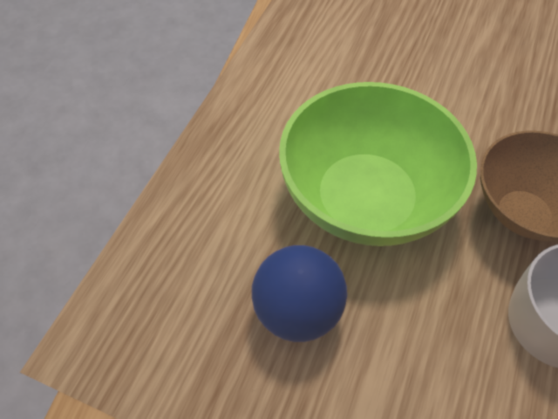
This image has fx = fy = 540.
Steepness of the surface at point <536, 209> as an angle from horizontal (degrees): 0°
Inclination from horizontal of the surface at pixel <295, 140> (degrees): 71°
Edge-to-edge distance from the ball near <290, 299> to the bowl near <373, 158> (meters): 0.017 m
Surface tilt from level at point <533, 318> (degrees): 89°
